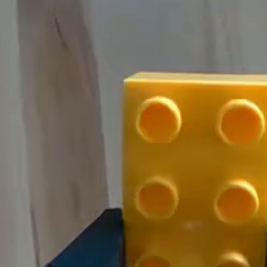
Q: From this vantage point, how far off is the yellow block @ (197, 211)?
(A) 5.8 cm
(B) 9.0 cm
A: B
Q: Report the point-to-point distance between the yellow block @ (197, 211) and the spot at pixel (253, 190).
A: 1.2 cm
Q: Which of the two, the spot at pixel (241, 130) or the spot at pixel (28, 150), is further from the camera?
(A) the spot at pixel (241, 130)
(B) the spot at pixel (28, 150)
A: B
Q: Work out how far the spot at pixel (201, 99) is from the camera's viewpoint.
(A) 8.7 cm
(B) 12.5 cm
(C) 6.0 cm
(D) 4.2 cm
A: A
